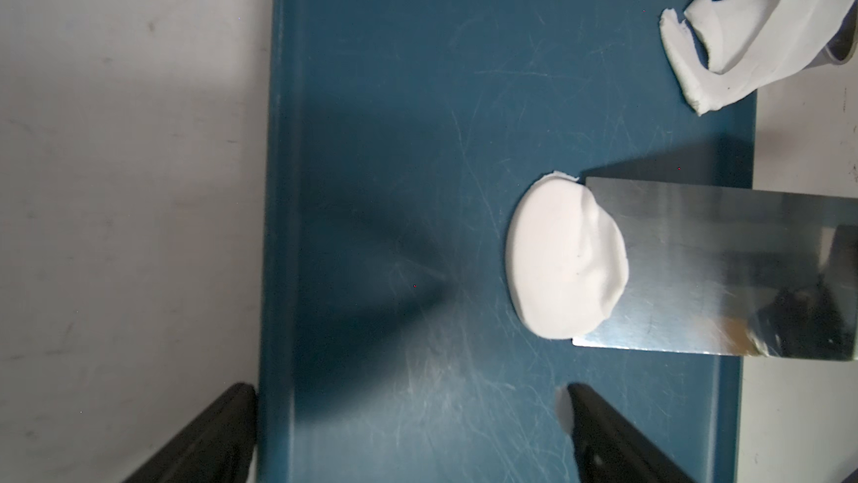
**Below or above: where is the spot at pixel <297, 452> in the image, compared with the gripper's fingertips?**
below

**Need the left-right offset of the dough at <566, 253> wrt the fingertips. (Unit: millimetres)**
right: 66 millimetres

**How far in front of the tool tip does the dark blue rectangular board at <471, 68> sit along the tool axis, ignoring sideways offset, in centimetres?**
about 7.2 centimetres

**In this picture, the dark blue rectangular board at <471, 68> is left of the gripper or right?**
right

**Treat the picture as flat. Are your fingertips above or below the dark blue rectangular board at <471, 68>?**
below

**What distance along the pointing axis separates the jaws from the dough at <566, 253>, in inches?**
about 2.3 inches

